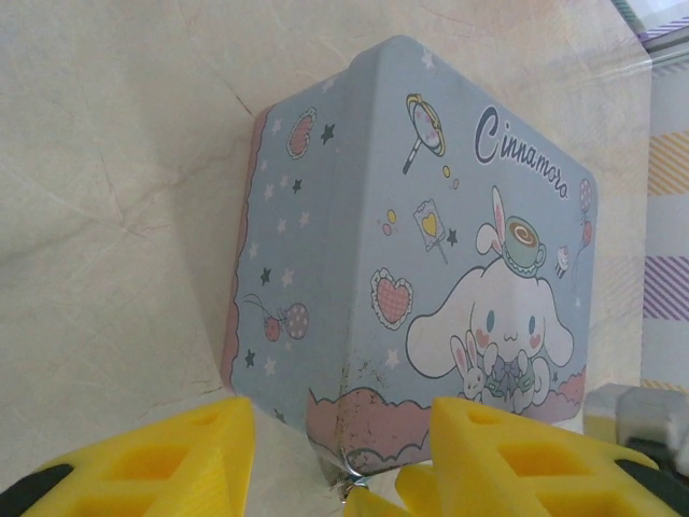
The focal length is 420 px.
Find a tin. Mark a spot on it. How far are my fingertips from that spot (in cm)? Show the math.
Where the fingertips would meet: at (342, 419), depth ≈ 9.3 cm
Tin: at (409, 248), depth ≈ 12.5 cm
Forward = object depth − fingertip depth = 12.5 − 9.3 = 3.2 cm
Right of the fingertips ≈ 2.0 cm
Down from the fingertips ≈ -3.9 cm
Distance = √(forward² + right² + down²) = √(3.2² + 2.0² + (-3.9)²) = 5.4 cm
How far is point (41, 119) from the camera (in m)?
0.127
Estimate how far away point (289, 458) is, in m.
0.188
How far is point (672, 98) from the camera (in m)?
0.597
